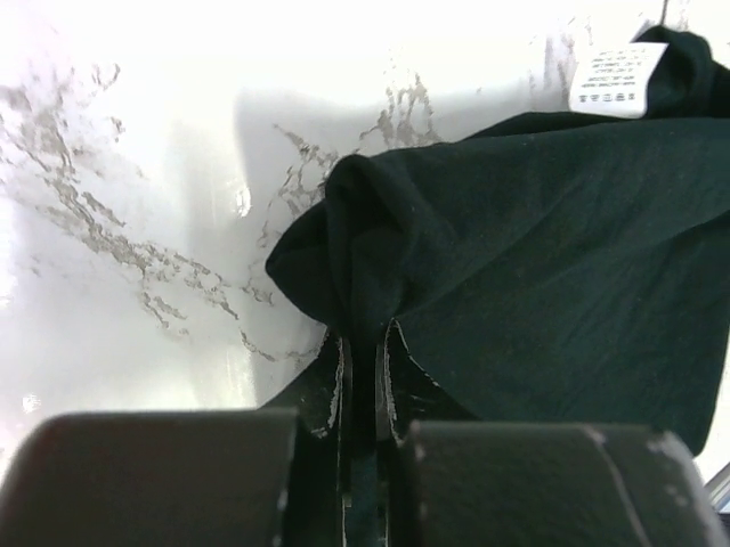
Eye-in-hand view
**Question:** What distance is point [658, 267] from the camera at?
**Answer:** 9.9 in

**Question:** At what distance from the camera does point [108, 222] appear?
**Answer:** 4.5 in

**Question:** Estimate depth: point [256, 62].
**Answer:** 4.8 in

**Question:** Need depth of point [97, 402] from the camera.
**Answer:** 5.0 in

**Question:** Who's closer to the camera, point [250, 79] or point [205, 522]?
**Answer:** Point [205, 522]

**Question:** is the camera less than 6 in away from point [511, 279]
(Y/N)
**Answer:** N

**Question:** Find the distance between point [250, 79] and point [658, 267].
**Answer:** 9.5 in

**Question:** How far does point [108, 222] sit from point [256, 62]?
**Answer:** 2.3 in

